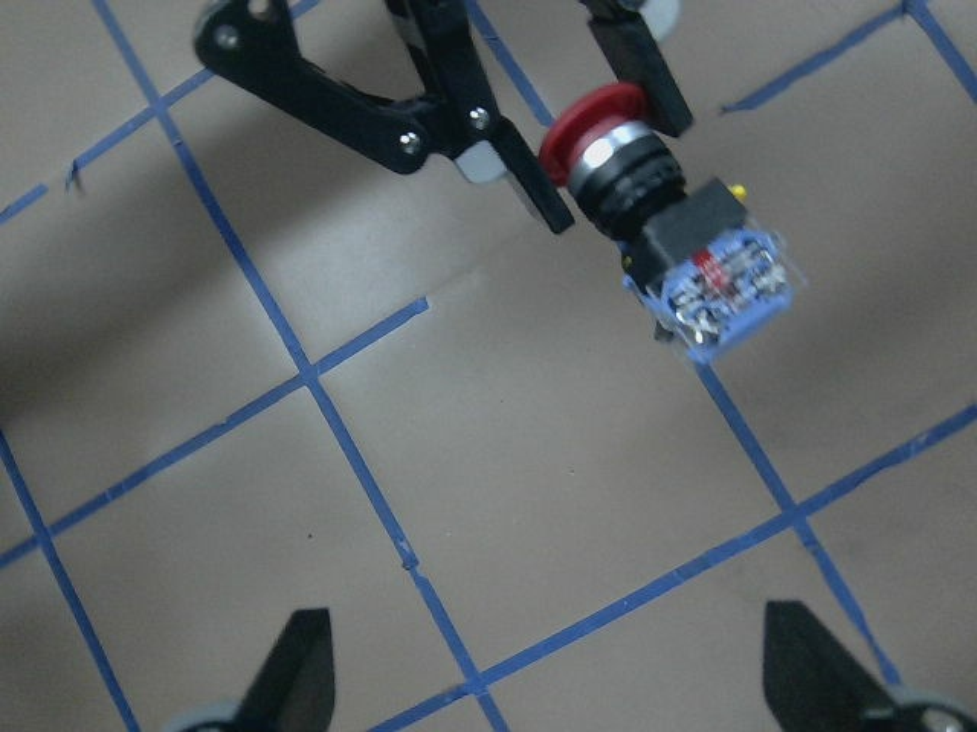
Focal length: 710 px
| horizontal and vertical gripper correction for the red cap (millimeters; count right and down as positive) | [+36, -150] |
